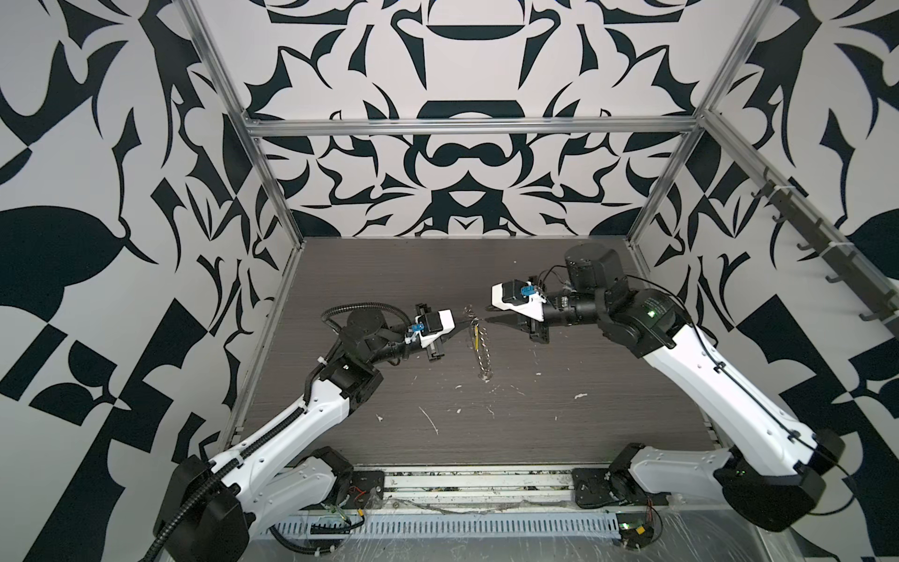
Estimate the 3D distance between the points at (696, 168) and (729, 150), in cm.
19.1
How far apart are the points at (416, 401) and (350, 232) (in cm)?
65.2
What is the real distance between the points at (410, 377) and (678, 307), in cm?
64.3
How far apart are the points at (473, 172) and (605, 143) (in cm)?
38.4
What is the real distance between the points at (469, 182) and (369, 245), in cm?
40.0
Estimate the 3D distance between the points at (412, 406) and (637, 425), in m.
0.540
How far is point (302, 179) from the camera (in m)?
1.084
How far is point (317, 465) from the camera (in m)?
0.633
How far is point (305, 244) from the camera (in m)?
1.245
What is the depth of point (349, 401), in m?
0.543
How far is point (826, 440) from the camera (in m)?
0.397
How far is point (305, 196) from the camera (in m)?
1.132
